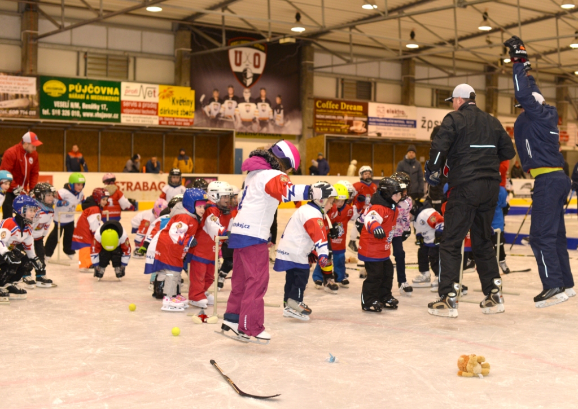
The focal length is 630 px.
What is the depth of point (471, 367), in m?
3.578
